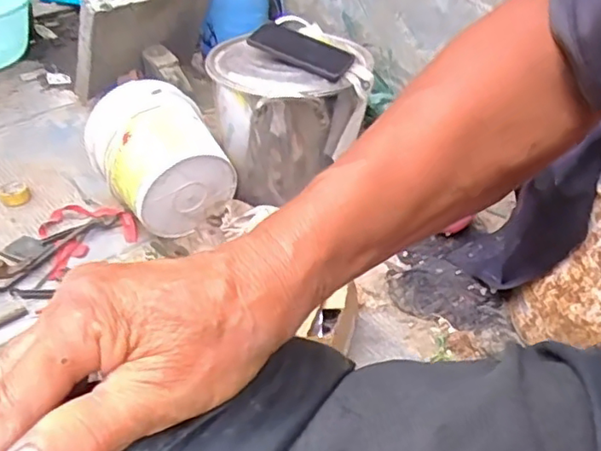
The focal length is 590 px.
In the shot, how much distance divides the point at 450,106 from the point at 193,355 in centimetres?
17.0

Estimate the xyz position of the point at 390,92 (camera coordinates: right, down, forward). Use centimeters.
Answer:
(18.8, -27.4, 124.1)

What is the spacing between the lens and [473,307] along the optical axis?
35.42 inches

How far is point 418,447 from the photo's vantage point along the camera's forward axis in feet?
0.78

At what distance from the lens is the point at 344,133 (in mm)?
972

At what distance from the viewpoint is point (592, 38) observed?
273 mm

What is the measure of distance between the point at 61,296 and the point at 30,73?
1321 millimetres

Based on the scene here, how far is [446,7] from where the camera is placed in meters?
1.12

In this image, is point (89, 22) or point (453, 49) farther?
point (89, 22)

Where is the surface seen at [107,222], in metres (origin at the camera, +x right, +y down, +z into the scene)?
(-0.332, -0.005, 1.036)

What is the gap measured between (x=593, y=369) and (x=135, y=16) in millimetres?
1126

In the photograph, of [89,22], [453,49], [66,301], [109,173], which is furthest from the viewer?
[89,22]

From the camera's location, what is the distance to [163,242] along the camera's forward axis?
991mm

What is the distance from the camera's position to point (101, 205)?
3.518 ft

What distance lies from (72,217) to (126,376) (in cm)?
89.8

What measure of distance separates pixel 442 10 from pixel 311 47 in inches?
12.59

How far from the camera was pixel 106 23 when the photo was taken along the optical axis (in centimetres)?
116.3

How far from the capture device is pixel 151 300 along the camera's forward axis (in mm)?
211

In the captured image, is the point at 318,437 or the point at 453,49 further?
the point at 453,49

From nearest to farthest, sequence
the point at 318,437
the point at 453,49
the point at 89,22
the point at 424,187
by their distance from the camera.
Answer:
the point at 318,437 < the point at 424,187 < the point at 453,49 < the point at 89,22

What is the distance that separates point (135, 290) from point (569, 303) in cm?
69.3

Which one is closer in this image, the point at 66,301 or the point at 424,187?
the point at 66,301

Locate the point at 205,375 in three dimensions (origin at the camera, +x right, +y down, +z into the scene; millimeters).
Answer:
(-34, 54, 212)
